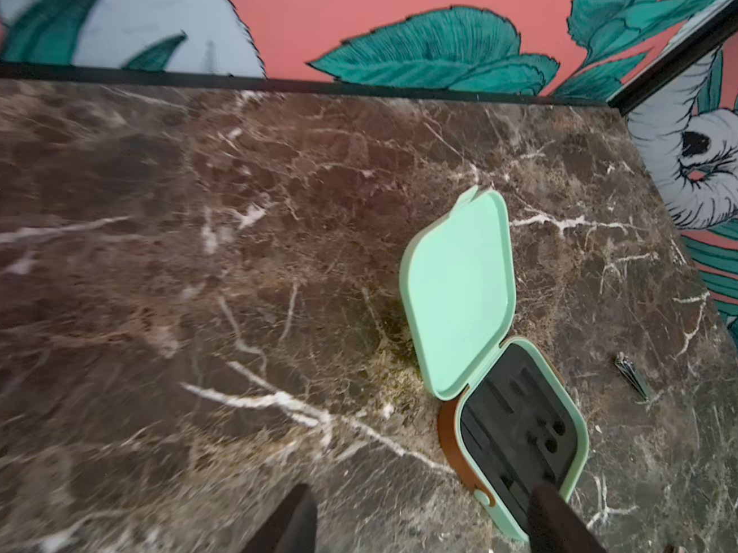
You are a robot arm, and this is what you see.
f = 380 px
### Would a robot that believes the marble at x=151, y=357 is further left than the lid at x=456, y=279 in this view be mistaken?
no

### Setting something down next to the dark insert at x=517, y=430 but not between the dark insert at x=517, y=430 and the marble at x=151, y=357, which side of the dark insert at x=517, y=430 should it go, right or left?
right

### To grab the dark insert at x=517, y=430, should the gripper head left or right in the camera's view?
right

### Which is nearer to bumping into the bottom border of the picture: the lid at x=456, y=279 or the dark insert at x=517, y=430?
the dark insert

